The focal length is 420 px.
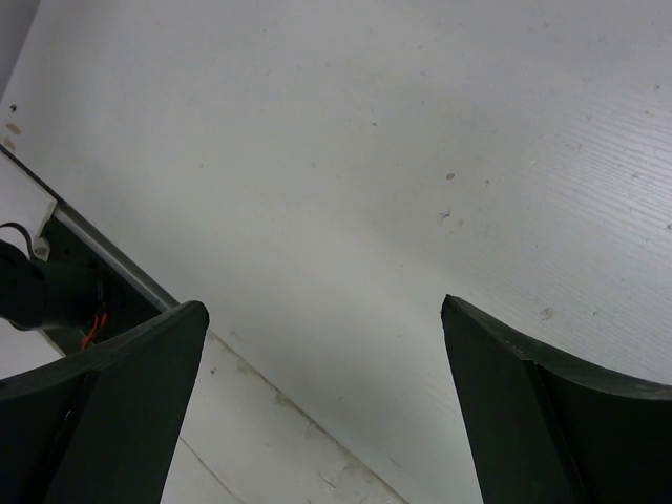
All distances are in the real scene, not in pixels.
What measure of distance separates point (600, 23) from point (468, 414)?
0.262 meters

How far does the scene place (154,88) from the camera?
1.314 ft

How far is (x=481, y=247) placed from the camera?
0.273m

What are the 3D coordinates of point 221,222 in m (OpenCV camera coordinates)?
(-0.101, -0.028, 0.358)

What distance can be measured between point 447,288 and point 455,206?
0.183ft

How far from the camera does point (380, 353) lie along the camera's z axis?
295 mm

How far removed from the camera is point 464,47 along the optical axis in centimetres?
28.5

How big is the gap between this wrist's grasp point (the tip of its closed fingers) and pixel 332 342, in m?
0.168

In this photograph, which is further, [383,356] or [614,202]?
[383,356]

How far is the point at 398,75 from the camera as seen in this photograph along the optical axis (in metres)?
0.303

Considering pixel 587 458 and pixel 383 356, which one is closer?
pixel 587 458

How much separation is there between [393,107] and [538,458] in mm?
268

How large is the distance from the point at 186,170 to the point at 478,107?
0.254m

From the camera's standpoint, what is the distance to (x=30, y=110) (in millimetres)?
478

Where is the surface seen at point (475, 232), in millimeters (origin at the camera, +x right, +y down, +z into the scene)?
(91, -15, 275)

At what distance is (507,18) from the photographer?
0.275 metres

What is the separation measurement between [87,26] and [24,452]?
1.719 ft

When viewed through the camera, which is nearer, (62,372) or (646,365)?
(62,372)

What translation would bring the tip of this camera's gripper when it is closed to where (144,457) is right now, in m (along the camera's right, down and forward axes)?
(-0.043, 0.031, -0.047)

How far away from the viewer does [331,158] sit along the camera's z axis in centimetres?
32.0

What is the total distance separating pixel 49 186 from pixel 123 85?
14.4 cm

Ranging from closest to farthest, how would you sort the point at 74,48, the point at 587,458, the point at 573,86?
the point at 587,458 → the point at 573,86 → the point at 74,48

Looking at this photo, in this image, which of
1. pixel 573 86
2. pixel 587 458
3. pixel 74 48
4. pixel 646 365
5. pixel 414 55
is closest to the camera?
pixel 587 458

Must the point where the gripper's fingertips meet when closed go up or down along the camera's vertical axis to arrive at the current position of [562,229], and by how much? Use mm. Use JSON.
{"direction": "up", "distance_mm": 35}

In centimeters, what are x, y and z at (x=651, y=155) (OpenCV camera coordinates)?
(18.3, -5.8, 23.9)

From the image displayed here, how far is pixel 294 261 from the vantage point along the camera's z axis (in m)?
0.327

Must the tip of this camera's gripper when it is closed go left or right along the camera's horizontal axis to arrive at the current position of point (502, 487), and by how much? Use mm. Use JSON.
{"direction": "right", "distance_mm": 44}
